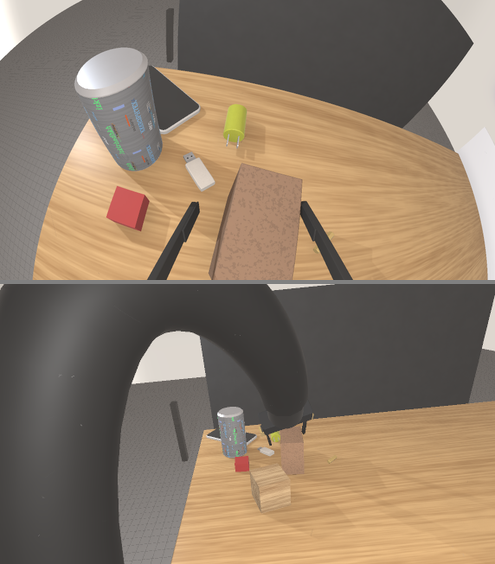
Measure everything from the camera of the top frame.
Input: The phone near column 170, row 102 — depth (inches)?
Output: 10.2in
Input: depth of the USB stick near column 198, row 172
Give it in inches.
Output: 8.2in
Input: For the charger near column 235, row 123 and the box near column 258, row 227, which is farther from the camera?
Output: The charger
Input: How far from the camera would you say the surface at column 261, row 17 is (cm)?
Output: 51.1cm
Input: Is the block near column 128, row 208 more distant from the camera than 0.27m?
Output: Nope
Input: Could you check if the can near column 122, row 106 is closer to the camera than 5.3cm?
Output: Nope
